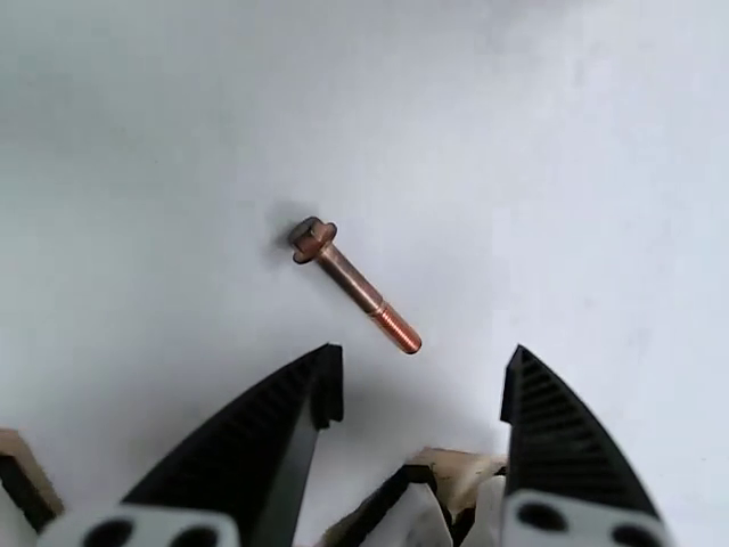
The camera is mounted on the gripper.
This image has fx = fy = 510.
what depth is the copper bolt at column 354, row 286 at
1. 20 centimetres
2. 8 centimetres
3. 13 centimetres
1. 20 centimetres
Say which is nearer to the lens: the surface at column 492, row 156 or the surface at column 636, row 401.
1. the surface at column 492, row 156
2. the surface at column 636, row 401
1. the surface at column 492, row 156
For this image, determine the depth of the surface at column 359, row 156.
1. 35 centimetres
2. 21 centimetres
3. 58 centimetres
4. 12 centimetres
2. 21 centimetres
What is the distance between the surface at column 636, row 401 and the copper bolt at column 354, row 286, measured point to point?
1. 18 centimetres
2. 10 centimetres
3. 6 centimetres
1. 18 centimetres
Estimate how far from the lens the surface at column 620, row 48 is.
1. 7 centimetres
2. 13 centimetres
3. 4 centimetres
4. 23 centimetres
4. 23 centimetres
